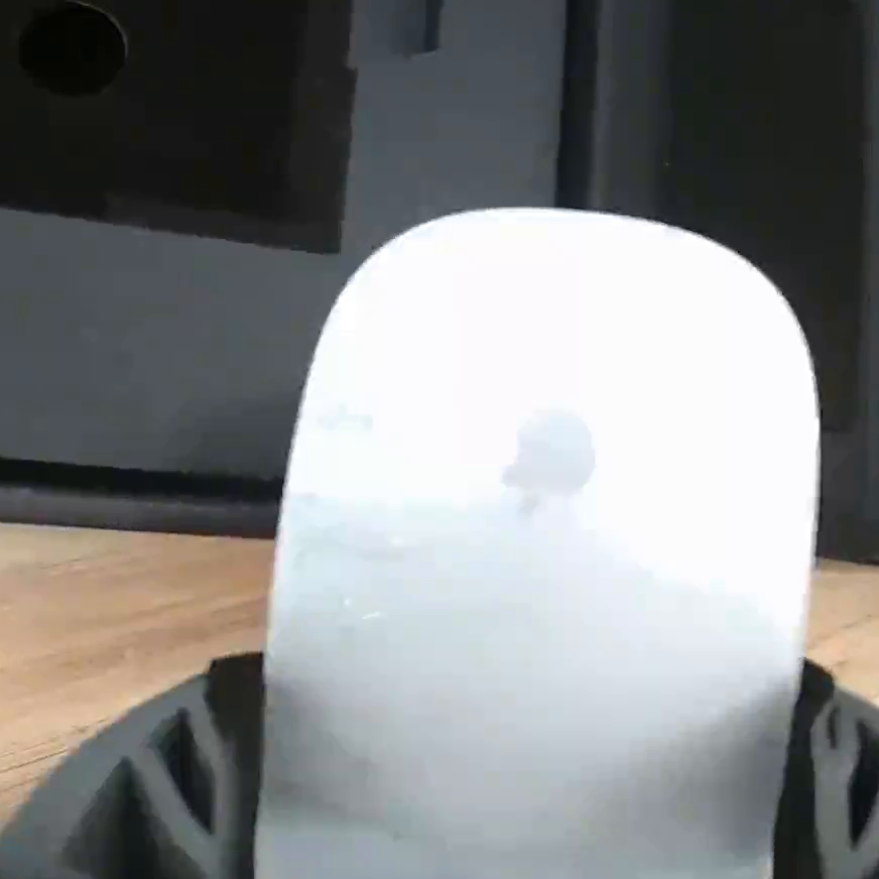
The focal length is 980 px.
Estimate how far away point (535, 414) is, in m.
0.102
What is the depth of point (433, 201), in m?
0.183
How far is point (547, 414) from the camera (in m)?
0.102
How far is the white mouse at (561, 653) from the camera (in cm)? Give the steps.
Actual size ≈ 5.5 cm
Opposite edges: (270, 620), (798, 680)
Size in pixels = √((798 - 270)² + (680 - 620)²) = 531 px
Distance from the camera = focal length · actual size / size in pixels = 980 · 5.5 / 531 = 10.2 cm
